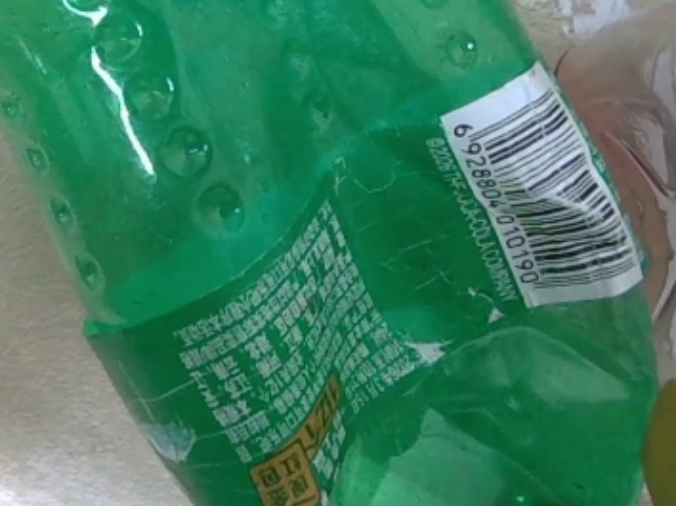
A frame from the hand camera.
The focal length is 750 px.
you're the gripper. is the crushed green bottle seen at (x=270, y=147) less than 8 cm from your fingertips? Yes or no?
Yes.
